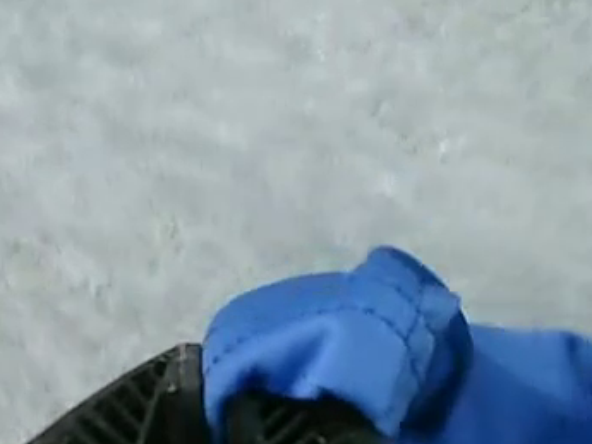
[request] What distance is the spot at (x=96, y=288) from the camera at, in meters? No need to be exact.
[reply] 0.30 m
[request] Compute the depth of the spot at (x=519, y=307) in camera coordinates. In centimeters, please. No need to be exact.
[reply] 29 cm
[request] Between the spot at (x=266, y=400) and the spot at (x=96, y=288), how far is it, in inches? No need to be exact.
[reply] 8 in
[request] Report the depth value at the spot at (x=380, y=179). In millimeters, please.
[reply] 310 mm
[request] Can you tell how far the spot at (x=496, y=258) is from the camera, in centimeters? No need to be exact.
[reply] 30 cm
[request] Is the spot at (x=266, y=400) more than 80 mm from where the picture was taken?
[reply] yes
